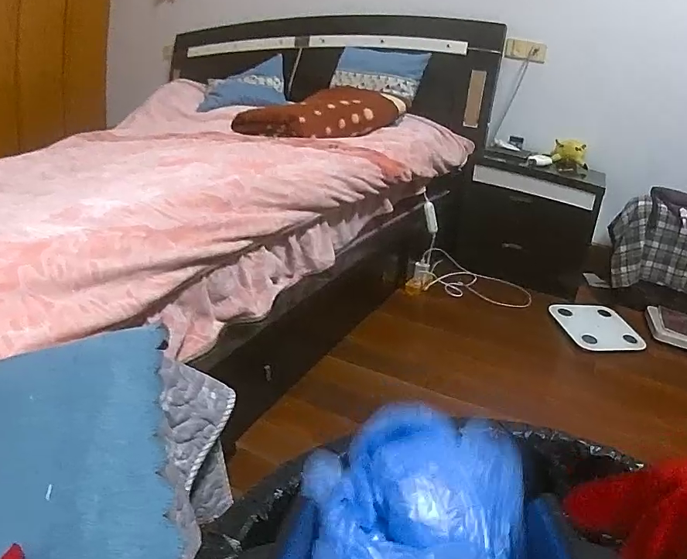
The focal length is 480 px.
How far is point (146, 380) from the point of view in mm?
371

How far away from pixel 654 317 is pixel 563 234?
47.0 centimetres

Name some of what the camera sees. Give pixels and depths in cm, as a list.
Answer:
- crumpled blue plastic bag (417, 551): 9.7 cm
- black-lined trash bin (583, 450): 29.1 cm
- red cloth (672, 520): 13.1 cm
- nightstand (533, 203): 159.8 cm
- white scale (595, 327): 145.7 cm
- pink bed (115, 226): 72.3 cm

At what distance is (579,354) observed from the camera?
131.3cm

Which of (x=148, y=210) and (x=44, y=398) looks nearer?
(x=44, y=398)

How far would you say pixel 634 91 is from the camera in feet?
5.179

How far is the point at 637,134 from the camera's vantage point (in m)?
1.621

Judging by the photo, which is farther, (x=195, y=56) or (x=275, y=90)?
(x=195, y=56)

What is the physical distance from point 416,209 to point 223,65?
1629 millimetres

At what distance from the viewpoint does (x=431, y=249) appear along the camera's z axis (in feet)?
5.517

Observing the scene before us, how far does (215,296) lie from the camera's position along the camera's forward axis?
86.9 cm

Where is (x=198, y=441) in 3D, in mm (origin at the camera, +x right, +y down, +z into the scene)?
(-163, 168, 481)

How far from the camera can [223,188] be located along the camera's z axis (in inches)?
35.68

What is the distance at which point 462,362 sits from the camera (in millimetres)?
1267

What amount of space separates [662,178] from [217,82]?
2062 millimetres

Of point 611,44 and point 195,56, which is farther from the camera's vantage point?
point 195,56

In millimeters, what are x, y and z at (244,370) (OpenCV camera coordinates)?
(-201, 175, 931)

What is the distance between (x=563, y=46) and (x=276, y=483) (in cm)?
202.6
